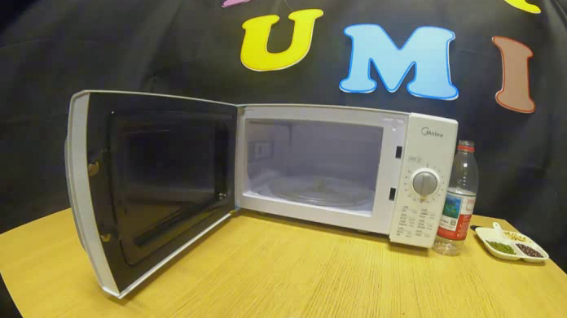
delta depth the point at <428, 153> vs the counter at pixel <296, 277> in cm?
5.6 cm
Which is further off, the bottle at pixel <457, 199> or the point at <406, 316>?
the bottle at pixel <457, 199>
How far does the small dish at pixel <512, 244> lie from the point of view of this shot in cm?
36.9 cm
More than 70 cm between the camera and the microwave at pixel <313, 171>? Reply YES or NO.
NO
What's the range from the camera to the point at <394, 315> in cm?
22.3 cm
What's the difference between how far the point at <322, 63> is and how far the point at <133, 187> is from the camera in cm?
54.1 cm
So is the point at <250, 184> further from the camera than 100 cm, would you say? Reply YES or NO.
NO
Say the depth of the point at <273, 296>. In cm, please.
26.8 cm
